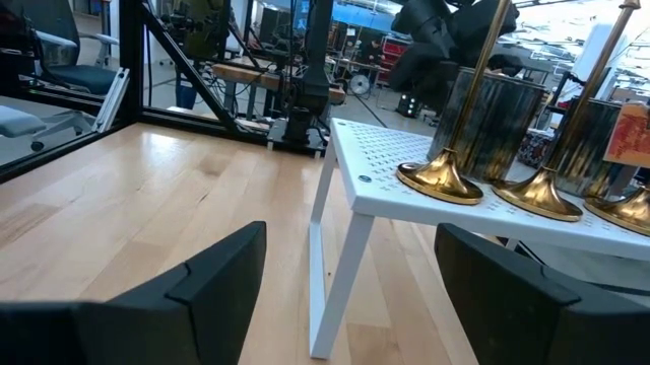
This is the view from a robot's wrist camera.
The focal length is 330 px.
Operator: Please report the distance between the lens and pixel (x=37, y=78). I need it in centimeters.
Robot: 70.5
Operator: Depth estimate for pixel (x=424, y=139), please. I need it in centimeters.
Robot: 41.4
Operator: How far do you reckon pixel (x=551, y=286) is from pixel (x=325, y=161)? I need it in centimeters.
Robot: 38.3
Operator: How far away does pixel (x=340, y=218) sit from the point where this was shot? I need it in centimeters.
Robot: 50.0
